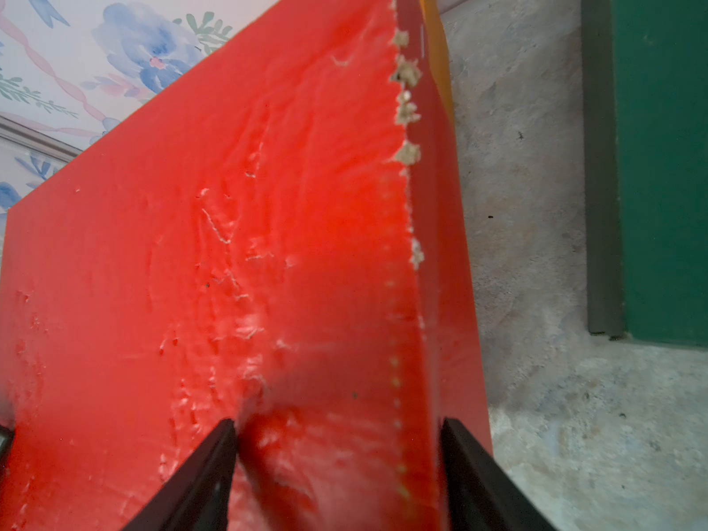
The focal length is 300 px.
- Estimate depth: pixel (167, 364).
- 0.116 m
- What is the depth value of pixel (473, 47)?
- 0.337 m
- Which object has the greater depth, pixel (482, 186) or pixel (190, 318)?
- Pixel (482, 186)
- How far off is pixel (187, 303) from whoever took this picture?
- 0.113 m
